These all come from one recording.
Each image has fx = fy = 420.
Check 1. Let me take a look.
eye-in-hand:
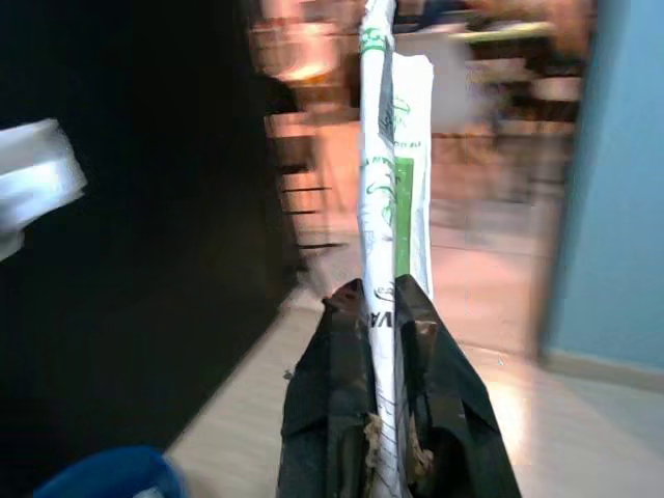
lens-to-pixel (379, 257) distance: 8.9 cm
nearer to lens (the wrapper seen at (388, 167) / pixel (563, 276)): the wrapper seen at (388, 167)
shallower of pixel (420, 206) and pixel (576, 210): pixel (420, 206)
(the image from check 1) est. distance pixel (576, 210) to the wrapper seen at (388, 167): 94.0 cm
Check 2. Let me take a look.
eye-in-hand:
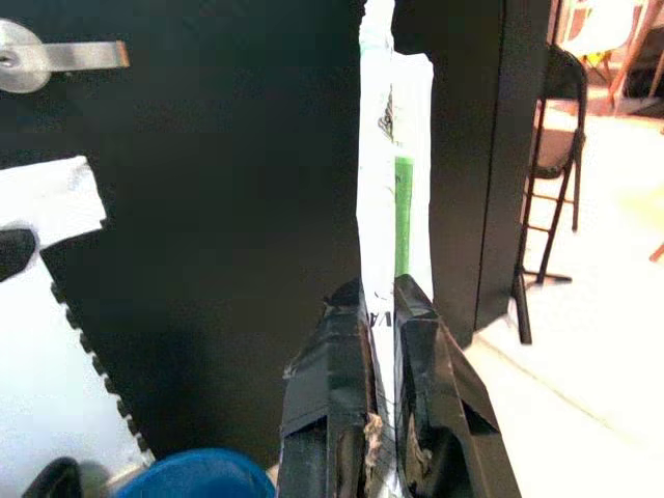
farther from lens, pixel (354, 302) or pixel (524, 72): pixel (524, 72)
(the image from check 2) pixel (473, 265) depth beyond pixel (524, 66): 14.3 cm
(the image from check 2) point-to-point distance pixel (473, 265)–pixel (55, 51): 87.7 cm
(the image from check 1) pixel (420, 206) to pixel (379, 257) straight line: 8.1 cm
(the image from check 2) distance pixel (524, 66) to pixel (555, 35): 16.9 cm
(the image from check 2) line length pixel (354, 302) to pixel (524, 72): 94.2 cm
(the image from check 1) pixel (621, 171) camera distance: 81.9 cm
